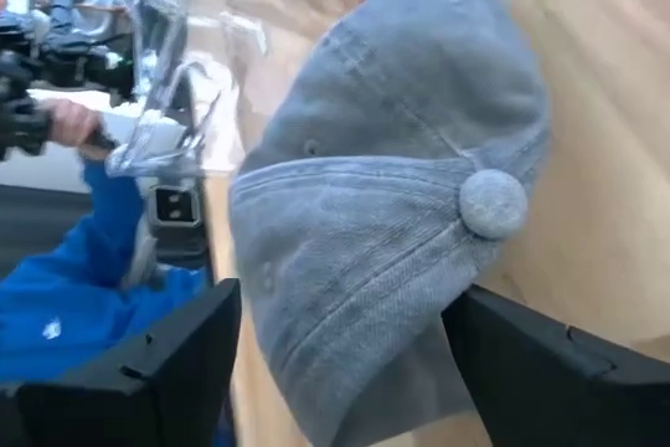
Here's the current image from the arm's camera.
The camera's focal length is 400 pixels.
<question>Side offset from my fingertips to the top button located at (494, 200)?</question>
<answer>34 millimeters right.</answer>
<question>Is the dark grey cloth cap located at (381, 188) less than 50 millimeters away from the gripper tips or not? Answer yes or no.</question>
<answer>Yes.</answer>
